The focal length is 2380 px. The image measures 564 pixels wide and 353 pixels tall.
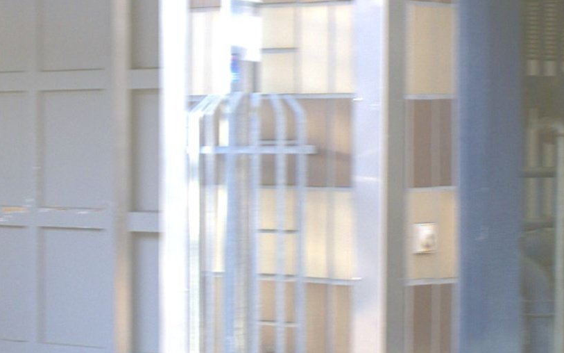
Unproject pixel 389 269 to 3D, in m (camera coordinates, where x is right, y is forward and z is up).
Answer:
(0.29, 6.45, -0.25)

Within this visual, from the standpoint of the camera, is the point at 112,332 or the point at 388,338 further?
the point at 112,332

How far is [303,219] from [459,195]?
436 mm

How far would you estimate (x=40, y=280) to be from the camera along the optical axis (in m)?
9.42

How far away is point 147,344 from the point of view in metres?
8.94

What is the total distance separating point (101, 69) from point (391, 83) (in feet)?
9.73

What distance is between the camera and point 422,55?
6.40 meters

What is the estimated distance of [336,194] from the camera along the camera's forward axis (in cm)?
651

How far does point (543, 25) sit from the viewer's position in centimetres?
741

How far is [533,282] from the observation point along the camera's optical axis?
6.95 meters

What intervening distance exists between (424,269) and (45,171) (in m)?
3.26

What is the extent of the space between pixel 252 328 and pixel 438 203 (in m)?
0.61

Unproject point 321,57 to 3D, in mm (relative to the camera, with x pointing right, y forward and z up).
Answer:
(108, 6542, 324)

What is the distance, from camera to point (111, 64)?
9.16m

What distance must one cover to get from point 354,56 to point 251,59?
282mm

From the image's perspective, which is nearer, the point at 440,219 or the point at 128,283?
the point at 440,219

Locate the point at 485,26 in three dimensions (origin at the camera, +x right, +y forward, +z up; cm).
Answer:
(57, 667, 41)

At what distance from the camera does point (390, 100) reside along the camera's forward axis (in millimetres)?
6395

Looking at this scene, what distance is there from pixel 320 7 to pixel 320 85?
0.22 m

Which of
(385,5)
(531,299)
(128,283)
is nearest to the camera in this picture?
(385,5)

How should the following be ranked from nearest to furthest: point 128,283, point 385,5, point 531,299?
point 385,5 → point 531,299 → point 128,283

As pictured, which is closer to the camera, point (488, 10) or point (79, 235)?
point (488, 10)

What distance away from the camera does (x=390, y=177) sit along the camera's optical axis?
21.1 ft
